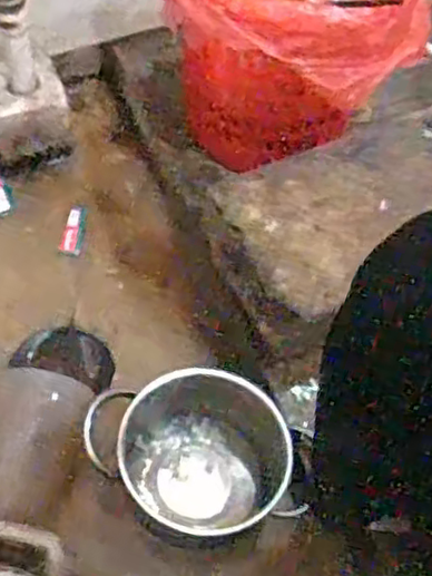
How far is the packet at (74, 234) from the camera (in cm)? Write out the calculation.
Edges: (78, 206), (68, 255)
True size ≈ 6.6 cm
Size in the image = sqrt((78 - 68)^2 + (255 - 206)^2) = 50 px
Focal length ≈ 720 px
Depth = focal length * true size / size in the image = 720 * 6.6 / 50 = 95.0 cm
